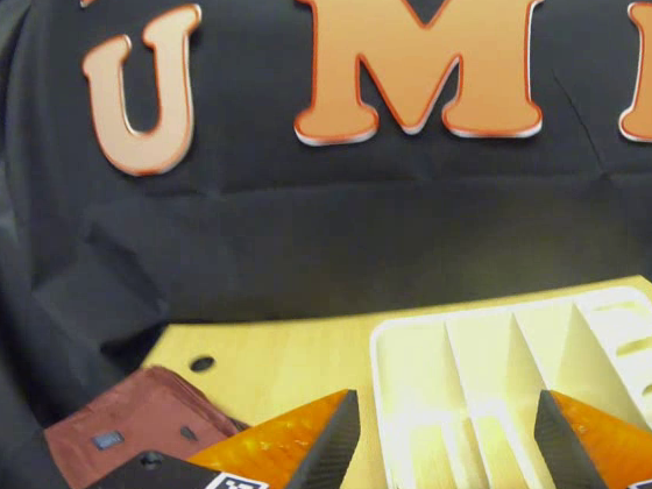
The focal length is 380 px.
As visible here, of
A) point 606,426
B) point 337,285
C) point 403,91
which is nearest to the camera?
point 606,426

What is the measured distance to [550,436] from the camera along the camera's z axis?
0.367 feet

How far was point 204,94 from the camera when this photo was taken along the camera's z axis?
1.665ft

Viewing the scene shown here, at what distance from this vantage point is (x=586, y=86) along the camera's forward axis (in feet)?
1.374

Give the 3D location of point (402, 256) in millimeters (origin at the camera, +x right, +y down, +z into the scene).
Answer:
(127, 23, 615)

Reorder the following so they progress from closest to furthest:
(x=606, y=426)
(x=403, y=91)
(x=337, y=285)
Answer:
1. (x=606, y=426)
2. (x=403, y=91)
3. (x=337, y=285)

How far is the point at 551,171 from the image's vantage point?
0.507 metres

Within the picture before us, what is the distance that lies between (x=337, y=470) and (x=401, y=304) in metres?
0.571

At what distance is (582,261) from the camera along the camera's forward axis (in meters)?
0.568

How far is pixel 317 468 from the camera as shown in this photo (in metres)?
0.103

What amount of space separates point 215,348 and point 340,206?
40.3 cm

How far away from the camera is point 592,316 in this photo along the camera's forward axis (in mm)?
340

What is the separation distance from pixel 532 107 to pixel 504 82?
63mm

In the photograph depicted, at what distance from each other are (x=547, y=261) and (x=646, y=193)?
24.0 cm

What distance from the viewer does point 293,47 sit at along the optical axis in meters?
0.462

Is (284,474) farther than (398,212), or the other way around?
(398,212)

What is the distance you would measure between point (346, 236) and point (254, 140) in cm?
22.6

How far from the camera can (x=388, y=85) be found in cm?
46.5

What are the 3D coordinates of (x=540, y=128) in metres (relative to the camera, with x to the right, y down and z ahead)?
(0.313, -0.206, 0.470)

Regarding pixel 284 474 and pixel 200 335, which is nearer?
pixel 284 474

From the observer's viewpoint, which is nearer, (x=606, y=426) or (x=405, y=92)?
(x=606, y=426)

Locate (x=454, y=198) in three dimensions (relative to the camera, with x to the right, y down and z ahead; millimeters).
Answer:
(198, -83, 551)

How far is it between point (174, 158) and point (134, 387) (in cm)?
39.6
